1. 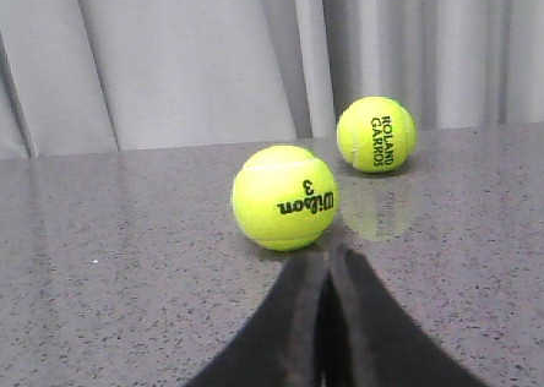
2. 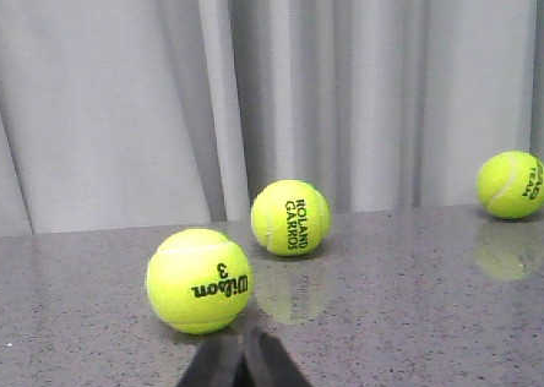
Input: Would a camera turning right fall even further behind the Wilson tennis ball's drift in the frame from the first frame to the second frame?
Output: yes
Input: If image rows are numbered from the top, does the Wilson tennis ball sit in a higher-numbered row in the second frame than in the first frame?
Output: yes
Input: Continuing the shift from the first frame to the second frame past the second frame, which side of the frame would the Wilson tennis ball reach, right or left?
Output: left
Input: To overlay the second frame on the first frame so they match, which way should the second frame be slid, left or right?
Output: right
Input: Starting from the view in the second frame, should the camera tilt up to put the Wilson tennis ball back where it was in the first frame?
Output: no
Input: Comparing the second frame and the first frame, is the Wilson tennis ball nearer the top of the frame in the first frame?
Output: yes
